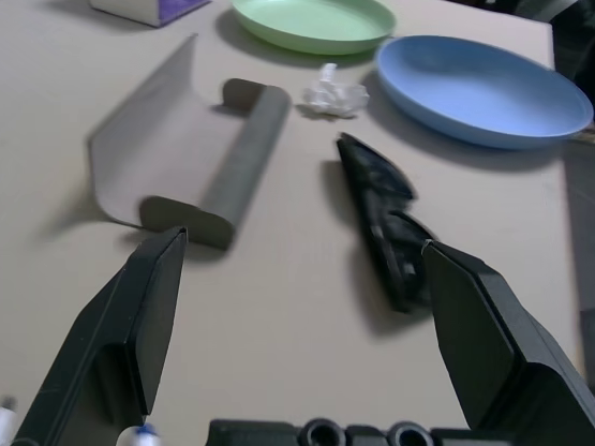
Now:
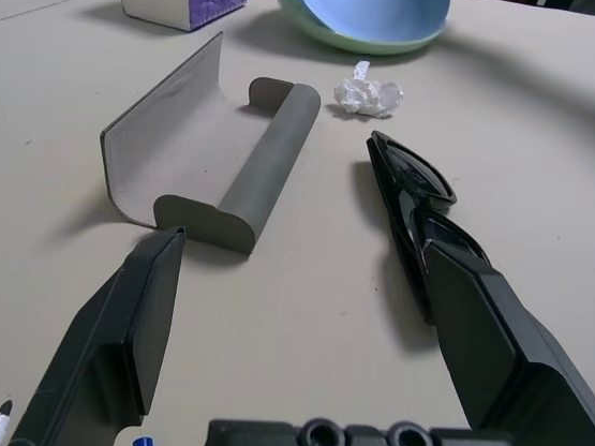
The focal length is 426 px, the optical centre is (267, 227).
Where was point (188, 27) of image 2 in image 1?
[156, 22]
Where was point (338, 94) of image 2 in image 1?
[307, 95]
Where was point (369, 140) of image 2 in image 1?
[339, 141]
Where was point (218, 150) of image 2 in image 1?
[194, 150]
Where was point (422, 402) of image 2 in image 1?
[391, 381]
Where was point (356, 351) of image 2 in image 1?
[332, 337]
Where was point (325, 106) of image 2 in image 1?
[294, 107]
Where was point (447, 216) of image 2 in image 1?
[411, 212]
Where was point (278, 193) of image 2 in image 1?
[254, 192]
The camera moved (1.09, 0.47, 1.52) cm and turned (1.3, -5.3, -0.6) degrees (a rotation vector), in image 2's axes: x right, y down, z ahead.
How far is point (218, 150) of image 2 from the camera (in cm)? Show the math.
In image 1: (194, 150)
Lens distortion: small
Without the rotation = (194, 150) rotated by (-1.3, 5.3, 0.6) degrees = (235, 160)
Shift in x = 235 − 218 = 17 px
Pixels from centre = 235 − 267 = -32 px
Depth = (focal length × move right − pixels from centre × move ahead) / shift = (426 × 1.09 − (-32) × 1.52) / 17 = (464.34 − (-48.64)) / 17 = 512.98 / 17 = 30.2 cm
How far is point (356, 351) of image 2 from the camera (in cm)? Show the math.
In image 1: (332, 337)
Lens distortion: small
Without the rotation = (332, 337) rotated by (-1.3, 5.3, 0.6) degrees = (372, 350)
Shift in x = 372 − 356 = 16 px
Pixels from centre = 372 − 267 = 105 px
Depth = (focal length × move right − pixels from centre × move ahead) / shift = (426 × 1.09 − 105 × 1.52) / 16 = (464.34 − 159.6) / 16 = 304.74 / 16 = 19.0 cm
